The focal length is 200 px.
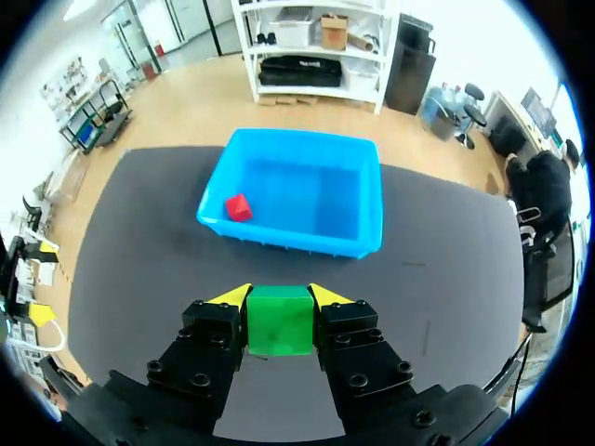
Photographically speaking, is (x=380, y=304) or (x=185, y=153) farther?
(x=185, y=153)

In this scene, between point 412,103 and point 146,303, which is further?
point 412,103

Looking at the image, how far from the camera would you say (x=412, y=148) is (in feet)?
4.05

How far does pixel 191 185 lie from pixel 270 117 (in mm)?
1347

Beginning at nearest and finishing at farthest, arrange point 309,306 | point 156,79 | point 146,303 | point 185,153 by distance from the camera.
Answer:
point 309,306 → point 146,303 → point 185,153 → point 156,79

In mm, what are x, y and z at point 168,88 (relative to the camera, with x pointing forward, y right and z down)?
(2067, -1760, -1909)

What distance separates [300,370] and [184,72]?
3.73 metres

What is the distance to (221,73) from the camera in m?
1.98

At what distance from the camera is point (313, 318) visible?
0.09 metres

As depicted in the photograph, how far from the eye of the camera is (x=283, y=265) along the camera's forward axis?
0.898ft

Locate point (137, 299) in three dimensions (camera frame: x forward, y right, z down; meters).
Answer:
(0.254, -0.270, 0.149)

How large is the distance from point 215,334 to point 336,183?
0.970 ft

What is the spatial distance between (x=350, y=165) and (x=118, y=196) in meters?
0.53

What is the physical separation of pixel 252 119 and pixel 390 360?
66.78 inches

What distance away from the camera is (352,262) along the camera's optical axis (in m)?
0.27

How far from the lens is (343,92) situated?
135.8 centimetres

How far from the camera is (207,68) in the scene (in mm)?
2176

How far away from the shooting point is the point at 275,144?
0.999 feet

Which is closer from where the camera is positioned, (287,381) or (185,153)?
(287,381)

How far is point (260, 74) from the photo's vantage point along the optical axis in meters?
1.37

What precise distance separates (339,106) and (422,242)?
1.59 m

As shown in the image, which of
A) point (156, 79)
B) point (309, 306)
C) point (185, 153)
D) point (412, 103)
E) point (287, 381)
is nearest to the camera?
point (309, 306)

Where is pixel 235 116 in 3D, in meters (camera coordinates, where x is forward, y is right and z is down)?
(1.518, -0.448, -0.874)
